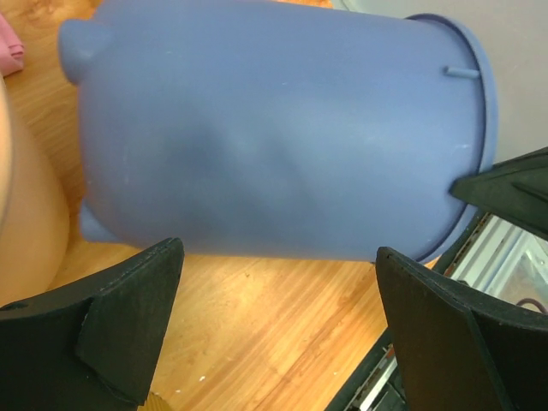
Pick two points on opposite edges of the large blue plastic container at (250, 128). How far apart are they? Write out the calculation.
Physical size ≈ 27.1 cm
Edges: (79, 119), (495, 139)
Size in pixels = √((495 − 79)² + (139 − 119)²) = 416 px
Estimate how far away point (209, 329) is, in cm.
36.6
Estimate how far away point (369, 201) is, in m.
0.228
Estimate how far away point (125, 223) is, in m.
0.222
